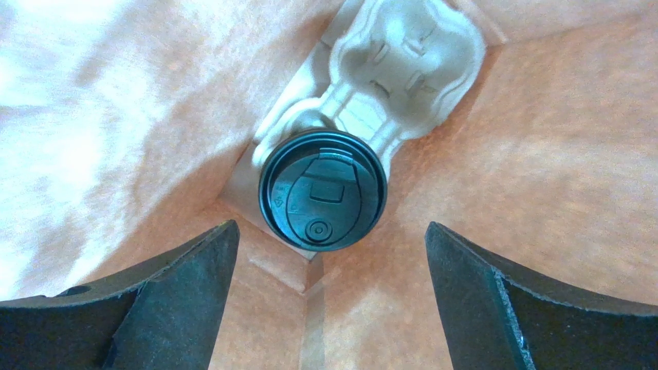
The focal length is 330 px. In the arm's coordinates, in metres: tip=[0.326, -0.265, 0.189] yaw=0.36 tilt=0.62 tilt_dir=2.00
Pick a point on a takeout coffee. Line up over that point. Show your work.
Takeout coffee: at (323, 190)
Spot straight below the gripper: (338, 188)
Gap right in the image ~ -0.010 m
Gap up in the image ~ -0.001 m
Image right, in the arm's axes = (cos(yaw), sin(yaw)) = (cos(0.36), sin(0.36)) = (0.936, 0.352)
Image up, in the arm's axes = (-sin(yaw), cos(yaw)) = (-0.352, 0.936)
Move = gap right * image right + gap up * image up = -0.010 * (0.936, 0.352) + (-0.001) * (-0.352, 0.936) = (-0.009, -0.004) m
Target = tip + move = (0.326, -0.265) + (-0.009, -0.004) = (0.317, -0.269) m
Distance to move = sqrt((-0.009)**2 + (-0.004)**2) = 0.010 m
Lined up already (within 0.02 m)? 0.010 < 0.02, so yes
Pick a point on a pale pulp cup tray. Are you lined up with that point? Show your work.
Pale pulp cup tray: at (402, 61)
Spot straight below the gripper: (338, 188)
Gap right in the image ~ 0.052 m
Gap up in the image ~ 0.090 m
Image right, in the arm's axes = (cos(yaw), sin(yaw)) = (cos(0.36), sin(0.36)) = (0.936, 0.352)
Image up, in the arm's axes = (-sin(yaw), cos(yaw)) = (-0.352, 0.936)
Move = gap right * image right + gap up * image up = 0.052 * (0.936, 0.352) + 0.090 * (-0.352, 0.936) = (0.017, 0.103) m
Target = tip + move = (0.326, -0.265) + (0.017, 0.103) = (0.343, -0.162) m
Distance to move = sqrt(0.017**2 + 0.103**2) = 0.104 m
Lined up (within 0.02 m)? 0.104 >= 0.02, so no
